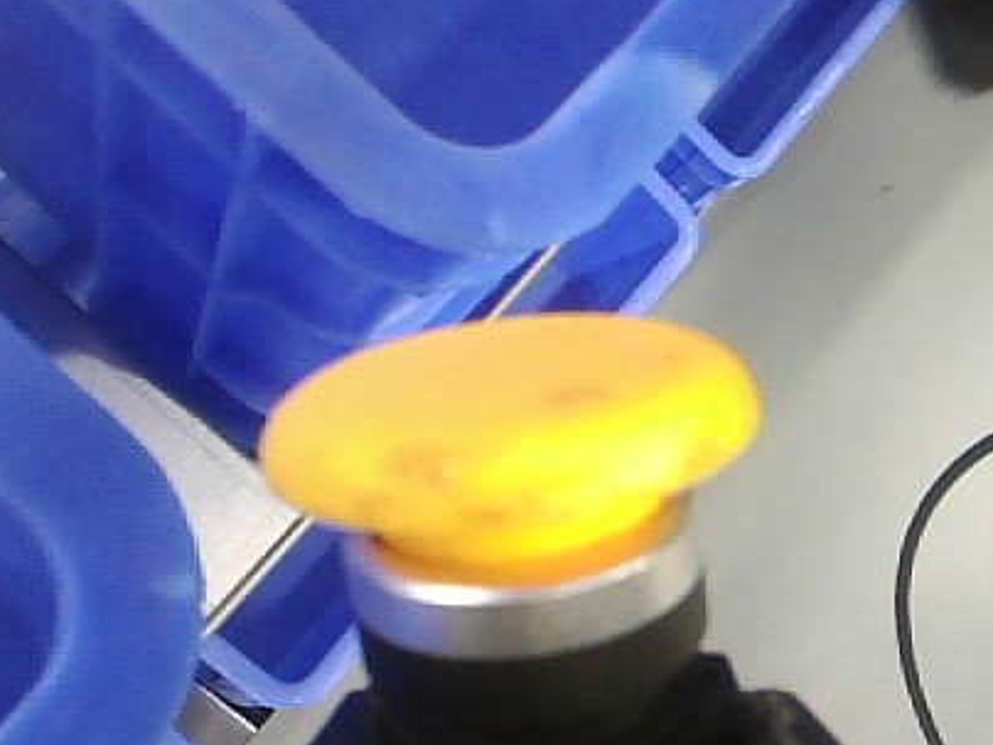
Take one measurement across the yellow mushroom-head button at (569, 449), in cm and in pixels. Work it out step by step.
Physical span ≈ 4.2 cm
Edge pixels: (261, 449), (745, 449)
Apparent span = 745 - 261 = 484 px
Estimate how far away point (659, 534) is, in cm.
9.9
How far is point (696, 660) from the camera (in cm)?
10.8
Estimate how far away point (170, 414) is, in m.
0.295
